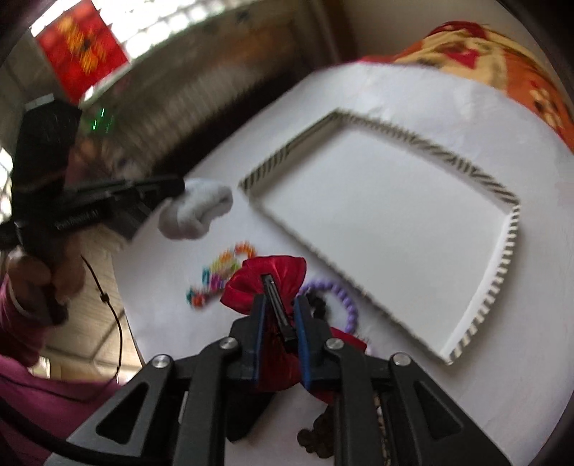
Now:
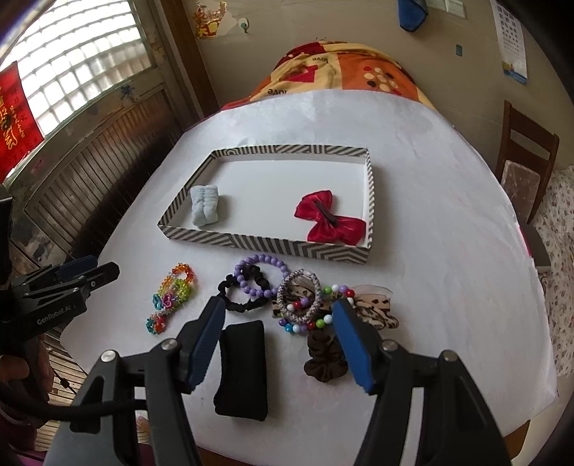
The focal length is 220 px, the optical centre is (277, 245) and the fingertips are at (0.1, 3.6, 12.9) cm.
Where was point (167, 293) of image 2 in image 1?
[219, 271]
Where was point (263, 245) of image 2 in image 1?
[343, 280]
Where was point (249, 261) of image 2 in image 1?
[320, 286]
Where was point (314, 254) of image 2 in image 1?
[392, 324]
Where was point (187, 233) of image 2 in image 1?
[266, 210]
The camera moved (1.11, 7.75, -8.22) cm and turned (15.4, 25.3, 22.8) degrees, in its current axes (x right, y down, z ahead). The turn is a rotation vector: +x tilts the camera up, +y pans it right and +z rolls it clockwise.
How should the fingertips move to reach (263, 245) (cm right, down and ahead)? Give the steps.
Match in image 1: (343, 280)
Lens distortion: small
Without the rotation = (343, 280) rotated by (-15.4, -25.3, -22.8) degrees = (268, 331)
Shift in y = 331 − 245 = 86 px
Pixels from centre = 331 − 245 = 86 px
Depth = (focal length × move down − pixels from centre × move ahead) / shift = (220 × 7.75 − 86 × (-8.22)) / 86 = (1705 − (-706.92)) / 86 = 2411.92 / 86 = 28.0 cm
Right of the camera = (x − centre x) × depth / focal length = (263 − 277) × 28.0 / 220 = -1.8 cm
Down from the camera = (y − centre y) × depth / focal length = (245 − 245) × 28.0 / 220 = 0.0 cm
From the fingertips = (right, down, depth) − fingertips = (-1.8, 0.0, 28.0) − (0.1, 3.6, 12.9) = (-1.9, -3.6, 15.1) cm
Would closing now pinch that exact spot? no
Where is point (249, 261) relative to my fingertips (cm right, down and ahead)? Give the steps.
Match in image 1: (320, 286)
Lens distortion: small
Without the rotation = (320, 286) rotated by (-15.4, -25.3, -22.8) degrees = (249, 349)
Shift in y = 349 − 261 = 88 px
Pixels from centre = 349 − 245 = 104 px
Depth = (focal length × move down − pixels from centre × move ahead) / shift = (220 × 7.75 − 104 × (-8.22)) / 88 = (1705 − (-854.88)) / 88 = 2559.88 / 88 = 29.1 cm
Right of the camera = (x − centre x) × depth / focal length = (249 − 277) × 29.1 / 220 = -3.7 cm
Down from the camera = (y − centre y) × depth / focal length = (261 − 245) × 29.1 / 220 = 2.1 cm
From the fingertips = (right, down, depth) − fingertips = (-3.7, 2.1, 29.1) − (0.1, 3.6, 12.9) = (-3.8, -1.5, 16.2) cm
Would closing now pinch that exact spot? no
